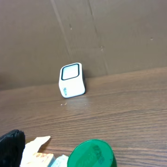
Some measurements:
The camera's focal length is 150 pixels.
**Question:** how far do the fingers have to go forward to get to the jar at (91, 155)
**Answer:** Approximately 0.076 m.

